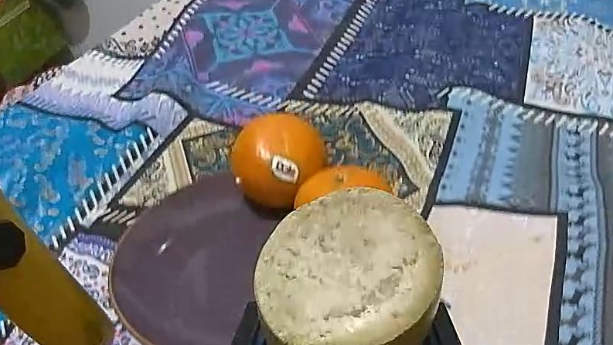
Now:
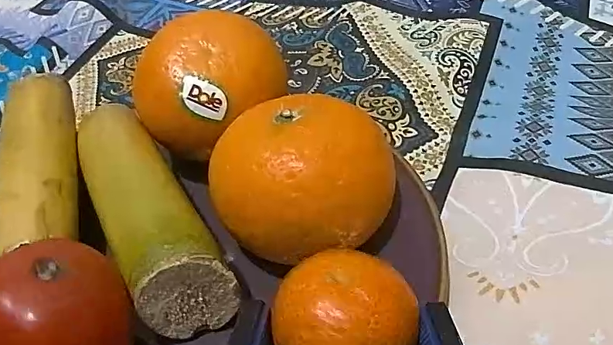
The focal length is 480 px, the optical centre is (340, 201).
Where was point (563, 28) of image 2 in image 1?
[505, 111]
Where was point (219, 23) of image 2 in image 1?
[281, 119]
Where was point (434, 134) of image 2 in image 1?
[417, 188]
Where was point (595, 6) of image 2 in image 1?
[529, 93]
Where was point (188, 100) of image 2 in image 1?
[275, 171]
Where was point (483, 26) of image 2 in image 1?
[448, 116]
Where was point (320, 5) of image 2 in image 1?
[338, 103]
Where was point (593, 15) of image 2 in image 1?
[527, 99]
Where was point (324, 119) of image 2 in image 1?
[358, 180]
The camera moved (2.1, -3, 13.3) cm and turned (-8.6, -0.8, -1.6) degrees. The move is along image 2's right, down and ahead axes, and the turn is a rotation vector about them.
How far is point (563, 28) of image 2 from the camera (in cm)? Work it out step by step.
Same point in image 1: (505, 111)
Lens distortion: too large to triangulate
Estimated depth ≈ 24.6 cm
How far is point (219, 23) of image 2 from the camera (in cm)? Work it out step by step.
Same point in image 1: (281, 119)
Lens distortion: too large to triangulate
Estimated depth ≈ 18.1 cm
